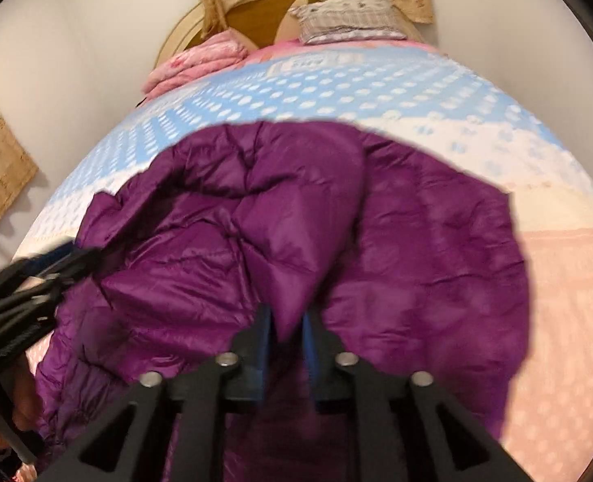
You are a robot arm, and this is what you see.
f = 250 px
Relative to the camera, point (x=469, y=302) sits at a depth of 11.0 cm.
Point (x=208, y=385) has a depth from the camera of 6.0 cm.
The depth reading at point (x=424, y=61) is 53.9 cm.
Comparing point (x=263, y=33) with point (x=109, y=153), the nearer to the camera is point (x=109, y=153).
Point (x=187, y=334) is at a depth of 12.8 cm.
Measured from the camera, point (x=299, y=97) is 43.6 cm away.
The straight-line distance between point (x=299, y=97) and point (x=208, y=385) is 49.8 cm.
